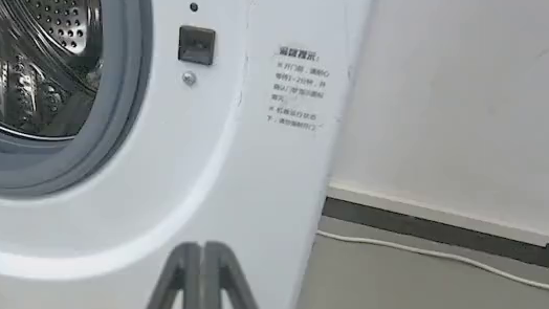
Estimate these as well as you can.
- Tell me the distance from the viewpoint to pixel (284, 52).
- 298 mm
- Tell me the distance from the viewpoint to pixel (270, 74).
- 305 mm
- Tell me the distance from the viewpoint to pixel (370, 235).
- 960 mm
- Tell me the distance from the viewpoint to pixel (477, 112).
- 852 mm
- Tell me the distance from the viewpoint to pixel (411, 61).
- 839 mm
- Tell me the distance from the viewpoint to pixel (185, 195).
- 376 mm
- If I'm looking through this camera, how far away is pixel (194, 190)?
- 371 mm
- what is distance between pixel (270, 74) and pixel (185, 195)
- 121 mm
